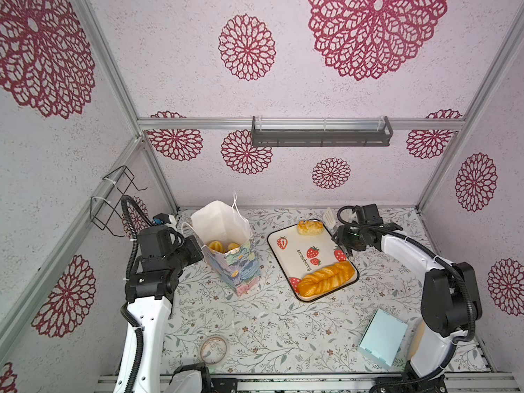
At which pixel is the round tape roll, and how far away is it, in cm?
(213, 349), 83.8 cm
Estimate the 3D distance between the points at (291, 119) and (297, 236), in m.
0.465
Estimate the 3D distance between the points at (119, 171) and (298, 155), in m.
0.646
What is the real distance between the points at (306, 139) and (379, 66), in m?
0.311
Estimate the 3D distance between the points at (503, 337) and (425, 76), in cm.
86.3
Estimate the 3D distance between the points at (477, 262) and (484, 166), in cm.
33.4
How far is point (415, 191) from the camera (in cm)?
122.0
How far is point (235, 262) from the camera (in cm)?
79.9
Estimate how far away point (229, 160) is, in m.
1.087
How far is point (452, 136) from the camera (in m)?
1.004
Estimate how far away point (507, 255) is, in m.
0.809
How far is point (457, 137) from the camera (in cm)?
98.1
